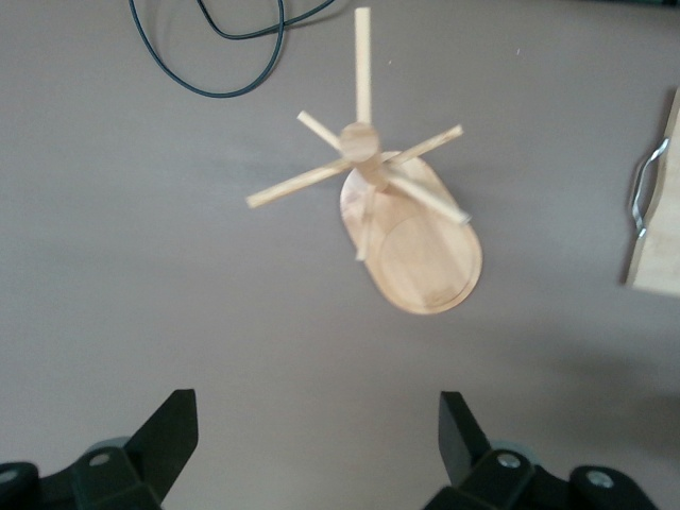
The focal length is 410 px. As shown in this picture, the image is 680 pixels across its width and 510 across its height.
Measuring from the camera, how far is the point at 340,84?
0.527 meters

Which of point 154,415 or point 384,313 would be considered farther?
point 384,313

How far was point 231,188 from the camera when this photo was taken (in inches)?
21.92

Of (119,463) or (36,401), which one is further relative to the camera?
(36,401)

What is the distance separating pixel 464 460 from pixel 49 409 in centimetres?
72.0

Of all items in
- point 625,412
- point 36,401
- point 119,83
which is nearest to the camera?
point 625,412

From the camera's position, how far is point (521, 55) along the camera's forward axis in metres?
0.497

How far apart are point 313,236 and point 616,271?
15.11 inches

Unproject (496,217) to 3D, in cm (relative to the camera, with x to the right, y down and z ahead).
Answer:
(19.4, -5.3, 51.9)

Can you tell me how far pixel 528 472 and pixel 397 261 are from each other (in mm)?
433

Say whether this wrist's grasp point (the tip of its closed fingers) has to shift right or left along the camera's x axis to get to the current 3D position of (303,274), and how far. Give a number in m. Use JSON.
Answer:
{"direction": "left", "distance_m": 0.044}

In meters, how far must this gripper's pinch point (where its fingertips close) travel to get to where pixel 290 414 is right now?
0.446

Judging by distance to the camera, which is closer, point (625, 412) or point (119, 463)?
point (119, 463)

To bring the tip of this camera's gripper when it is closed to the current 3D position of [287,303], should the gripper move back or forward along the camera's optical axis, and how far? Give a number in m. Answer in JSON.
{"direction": "forward", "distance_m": 0.398}

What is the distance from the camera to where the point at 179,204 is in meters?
0.568

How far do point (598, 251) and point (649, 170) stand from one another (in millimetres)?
110

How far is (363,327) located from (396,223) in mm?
146

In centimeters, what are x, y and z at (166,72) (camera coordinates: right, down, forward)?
(-23.9, -25.2, 55.1)

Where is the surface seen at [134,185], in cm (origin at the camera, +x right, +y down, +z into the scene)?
(-29.2, -10.4, 57.2)

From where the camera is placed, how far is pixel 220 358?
582 mm

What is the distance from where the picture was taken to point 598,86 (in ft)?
1.608

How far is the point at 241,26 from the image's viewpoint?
20.99 inches

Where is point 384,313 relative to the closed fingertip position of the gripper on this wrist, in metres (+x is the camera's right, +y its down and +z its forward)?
(0.064, 0.010, 0.384)

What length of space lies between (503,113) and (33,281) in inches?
27.44

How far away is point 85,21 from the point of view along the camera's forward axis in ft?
1.829

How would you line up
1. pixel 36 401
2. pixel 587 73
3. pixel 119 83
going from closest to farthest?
pixel 587 73, pixel 119 83, pixel 36 401

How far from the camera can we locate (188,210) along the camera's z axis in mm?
567
